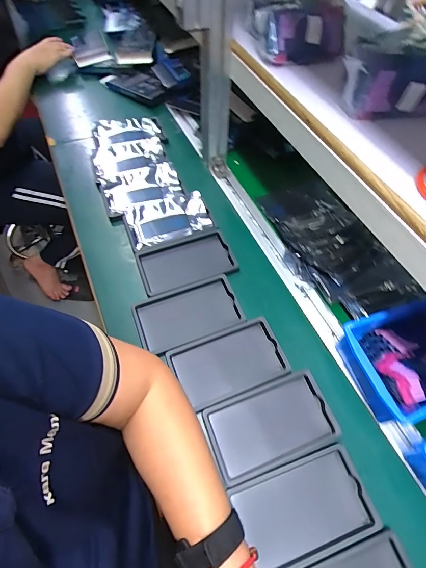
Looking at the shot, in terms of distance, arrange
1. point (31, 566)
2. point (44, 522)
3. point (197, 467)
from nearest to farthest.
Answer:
point (31, 566) → point (44, 522) → point (197, 467)

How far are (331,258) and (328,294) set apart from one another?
6.1 cm

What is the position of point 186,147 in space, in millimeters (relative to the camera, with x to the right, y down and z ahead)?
(-58, -305, 707)

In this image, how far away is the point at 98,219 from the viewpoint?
59.6 centimetres

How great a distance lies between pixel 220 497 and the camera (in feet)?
1.01

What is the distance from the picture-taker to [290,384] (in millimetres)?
437

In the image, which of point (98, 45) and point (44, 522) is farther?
point (98, 45)

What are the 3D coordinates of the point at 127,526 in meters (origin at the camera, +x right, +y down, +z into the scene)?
(-0.080, 0.228, 0.298)

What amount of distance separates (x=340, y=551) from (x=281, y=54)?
1.999 feet

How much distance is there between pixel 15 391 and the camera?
21.1 centimetres

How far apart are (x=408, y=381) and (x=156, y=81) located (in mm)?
819

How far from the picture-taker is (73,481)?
0.785ft

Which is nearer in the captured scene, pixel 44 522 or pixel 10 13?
pixel 44 522

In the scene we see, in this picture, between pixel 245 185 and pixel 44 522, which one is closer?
pixel 44 522

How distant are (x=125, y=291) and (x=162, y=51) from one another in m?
0.66

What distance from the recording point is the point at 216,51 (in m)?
0.49

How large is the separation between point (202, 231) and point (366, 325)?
309mm

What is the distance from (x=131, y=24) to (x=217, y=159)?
2.086 ft

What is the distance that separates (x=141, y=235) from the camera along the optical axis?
585 millimetres

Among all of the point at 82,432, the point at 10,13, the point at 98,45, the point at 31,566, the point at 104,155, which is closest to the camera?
the point at 31,566

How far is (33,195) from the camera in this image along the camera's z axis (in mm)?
935

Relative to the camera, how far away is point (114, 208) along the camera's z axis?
60.7 centimetres

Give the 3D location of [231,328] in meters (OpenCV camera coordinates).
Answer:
(0.027, 0.067, 0.473)
